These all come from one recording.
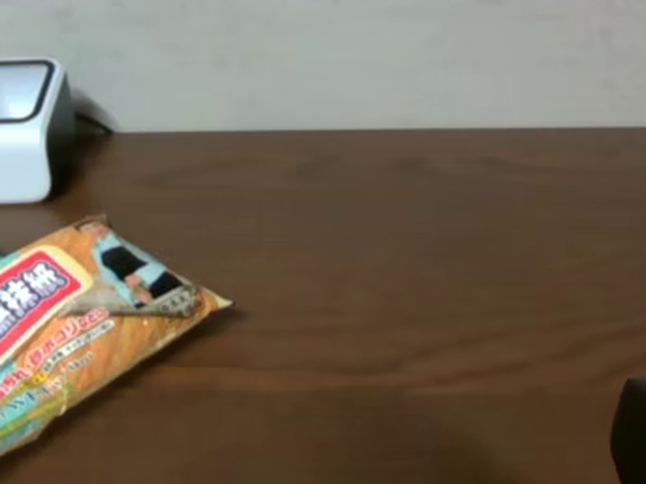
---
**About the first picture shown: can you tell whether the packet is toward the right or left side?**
left

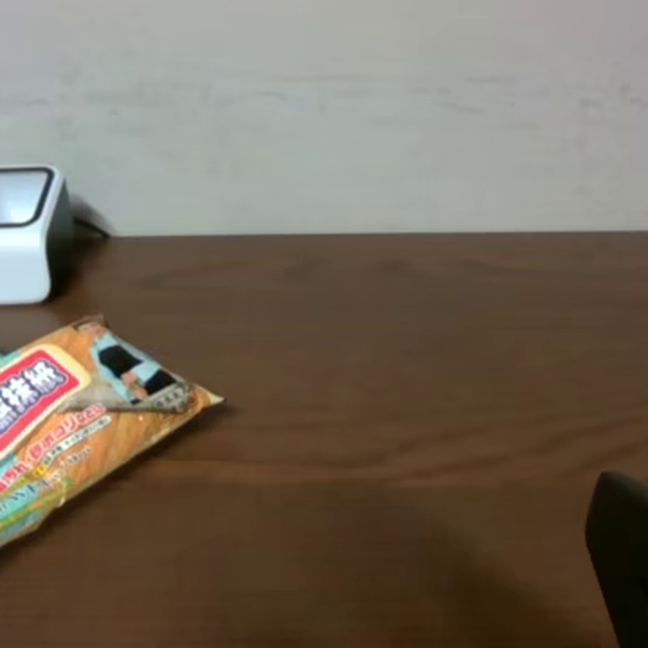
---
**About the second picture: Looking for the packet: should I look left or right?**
left

